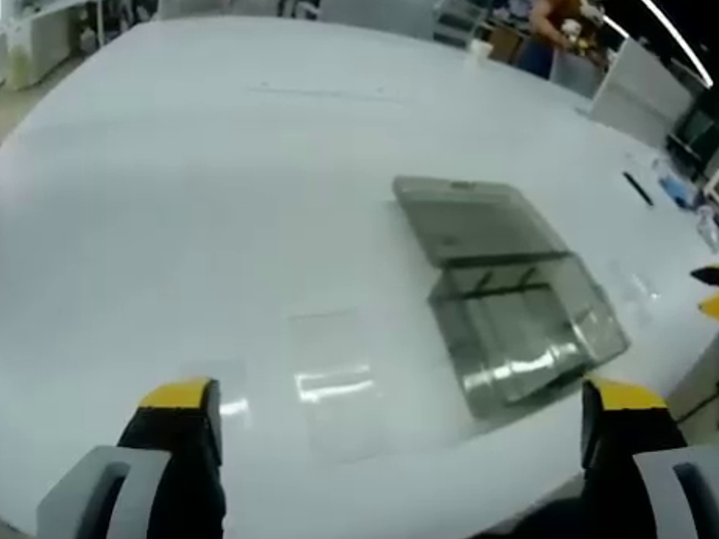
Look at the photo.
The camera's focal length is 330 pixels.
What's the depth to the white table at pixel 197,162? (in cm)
32.4
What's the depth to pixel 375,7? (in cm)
94.2
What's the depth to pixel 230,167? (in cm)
32.9
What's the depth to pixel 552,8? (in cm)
105.2
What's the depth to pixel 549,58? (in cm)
115.2
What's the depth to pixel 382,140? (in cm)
42.0
